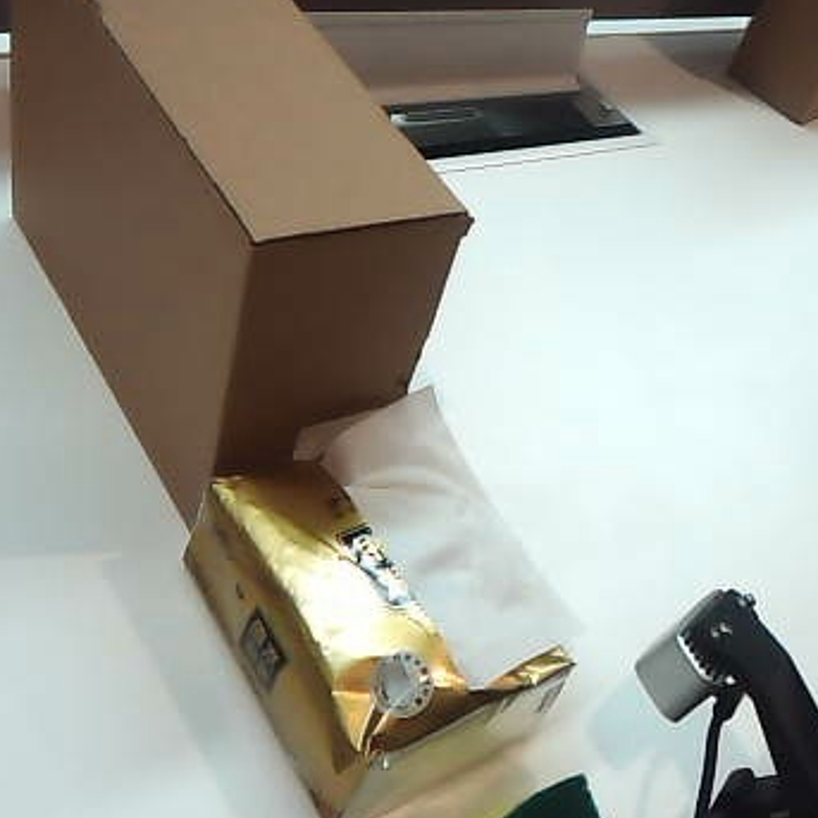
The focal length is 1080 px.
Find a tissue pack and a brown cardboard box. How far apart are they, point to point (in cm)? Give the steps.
Tissue pack: at (375, 711), depth ≈ 38.3 cm
Brown cardboard box: at (242, 239), depth ≈ 36.3 cm
Gap across the image ≈ 16.9 cm
Depth gap = 38.3 - 36.3 = 2.0 cm
Straight-line distance = √(gap across the image² + depth gap²) = √(16.9² + 2.0²) = 17.0 cm
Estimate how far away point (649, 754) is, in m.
0.48
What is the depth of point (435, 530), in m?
0.44
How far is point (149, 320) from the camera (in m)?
0.45
